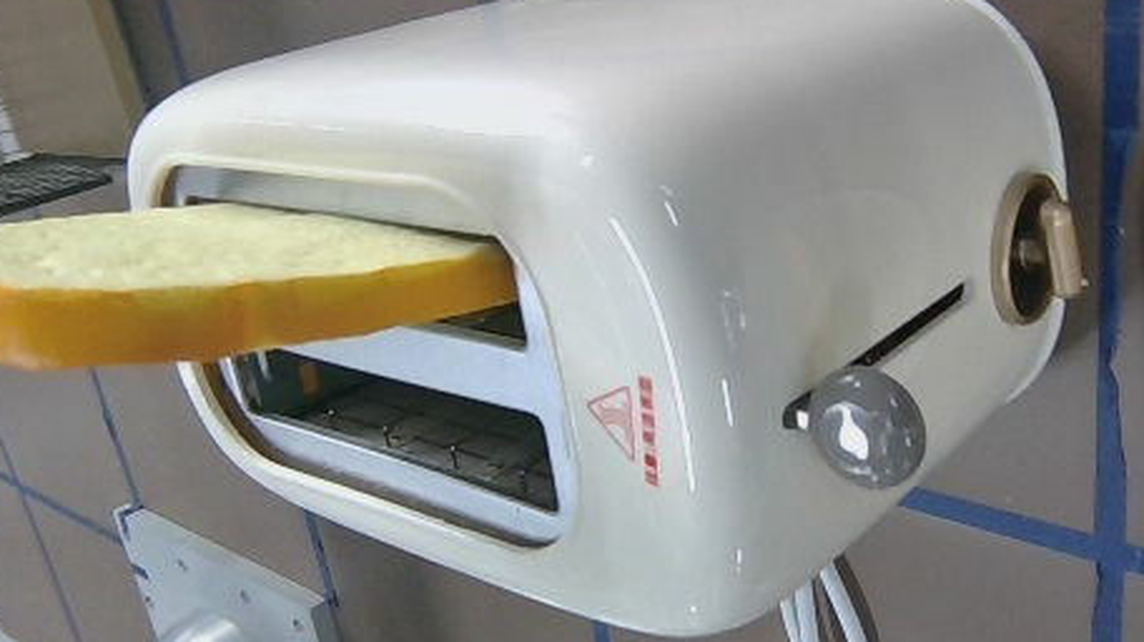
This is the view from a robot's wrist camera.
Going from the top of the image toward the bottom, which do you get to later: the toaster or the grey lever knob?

the grey lever knob

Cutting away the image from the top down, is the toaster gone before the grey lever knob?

yes

